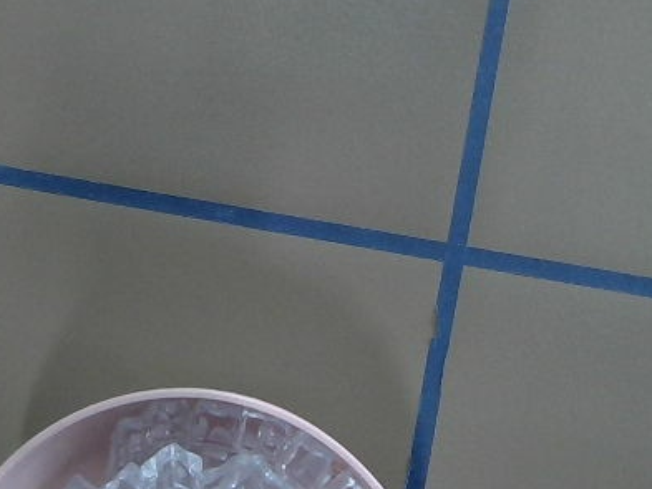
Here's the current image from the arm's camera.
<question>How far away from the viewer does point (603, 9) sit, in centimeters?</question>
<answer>40.3 cm</answer>
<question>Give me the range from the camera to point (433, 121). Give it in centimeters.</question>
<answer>40.2 cm</answer>
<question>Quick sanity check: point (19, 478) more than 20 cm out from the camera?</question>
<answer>Yes</answer>
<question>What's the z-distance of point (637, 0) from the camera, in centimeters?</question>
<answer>40.4 cm</answer>
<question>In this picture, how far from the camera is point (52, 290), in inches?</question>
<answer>15.7 in</answer>
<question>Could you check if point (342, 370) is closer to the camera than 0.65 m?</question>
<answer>Yes</answer>
